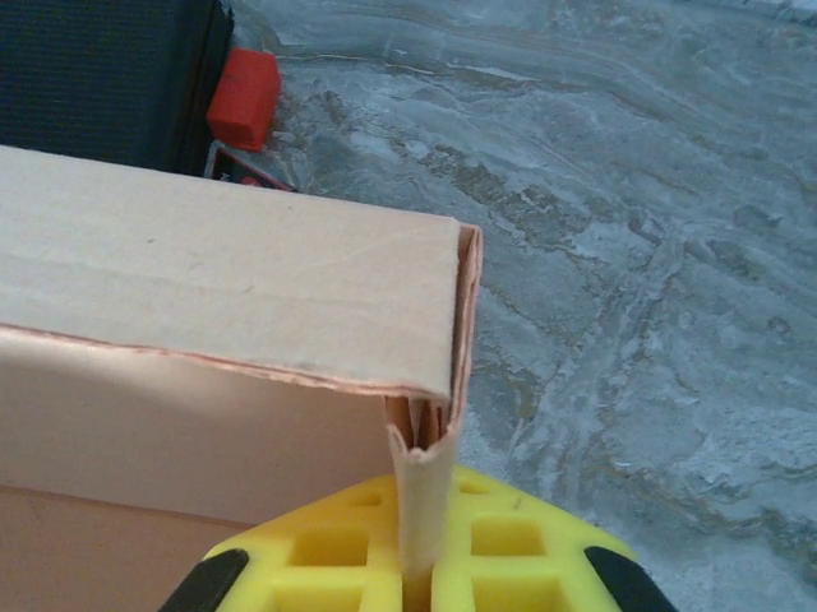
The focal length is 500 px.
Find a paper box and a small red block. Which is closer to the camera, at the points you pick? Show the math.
Paper box: pixel (225, 353), depth ≈ 6.4 cm
Small red block: pixel (243, 105), depth ≈ 32.0 cm
Compare the depths: 6.4 < 32.0
Closer to the camera: paper box
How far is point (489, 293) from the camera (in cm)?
31.9
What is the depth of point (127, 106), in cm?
27.1
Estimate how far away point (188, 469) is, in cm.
13.3
